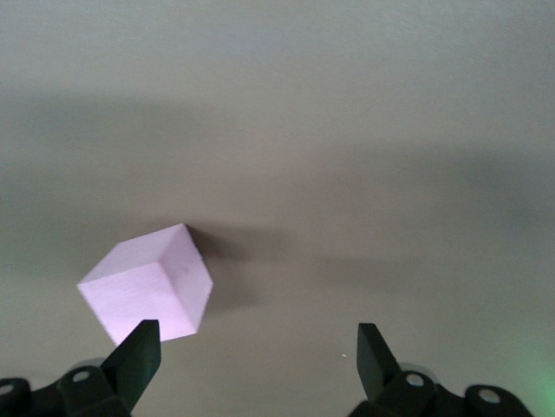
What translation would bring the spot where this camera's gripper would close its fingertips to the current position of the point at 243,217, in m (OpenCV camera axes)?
(-0.018, -0.058, 0.097)

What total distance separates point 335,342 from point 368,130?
0.196 meters

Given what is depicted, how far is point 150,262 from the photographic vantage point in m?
0.209

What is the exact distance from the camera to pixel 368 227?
26.5 centimetres

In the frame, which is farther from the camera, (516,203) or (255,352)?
(255,352)

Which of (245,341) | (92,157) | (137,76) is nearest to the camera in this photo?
(137,76)

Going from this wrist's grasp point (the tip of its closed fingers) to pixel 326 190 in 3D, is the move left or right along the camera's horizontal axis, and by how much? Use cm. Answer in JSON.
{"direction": "right", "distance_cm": 4.5}

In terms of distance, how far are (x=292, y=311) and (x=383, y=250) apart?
96 mm

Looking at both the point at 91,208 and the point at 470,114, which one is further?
the point at 91,208

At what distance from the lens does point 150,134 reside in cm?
23.5

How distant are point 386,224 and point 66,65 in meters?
0.250

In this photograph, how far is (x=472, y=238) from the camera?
269 mm

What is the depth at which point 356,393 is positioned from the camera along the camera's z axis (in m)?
0.341

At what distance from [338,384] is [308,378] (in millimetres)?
32

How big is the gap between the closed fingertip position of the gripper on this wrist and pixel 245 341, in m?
0.162

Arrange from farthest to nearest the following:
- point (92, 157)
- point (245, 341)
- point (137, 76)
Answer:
point (245, 341) → point (92, 157) → point (137, 76)

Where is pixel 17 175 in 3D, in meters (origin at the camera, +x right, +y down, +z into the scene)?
(-0.195, -0.027, 0.247)

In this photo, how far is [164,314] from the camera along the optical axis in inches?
8.72

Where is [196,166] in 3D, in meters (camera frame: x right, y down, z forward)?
(-0.061, -0.033, 0.244)

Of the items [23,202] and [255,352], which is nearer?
[23,202]

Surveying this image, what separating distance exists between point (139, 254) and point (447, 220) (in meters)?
0.231

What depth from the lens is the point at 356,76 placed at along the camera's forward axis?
219mm

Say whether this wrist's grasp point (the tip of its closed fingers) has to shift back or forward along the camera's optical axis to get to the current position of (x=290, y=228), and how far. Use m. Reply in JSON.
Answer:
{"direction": "forward", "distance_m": 0.101}

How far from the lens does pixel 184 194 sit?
0.831 feet

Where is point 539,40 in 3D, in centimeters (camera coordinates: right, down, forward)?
(16.3, -10.8, 21.0)

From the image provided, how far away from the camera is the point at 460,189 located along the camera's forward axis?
252mm

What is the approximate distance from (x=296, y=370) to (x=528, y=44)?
0.319 metres
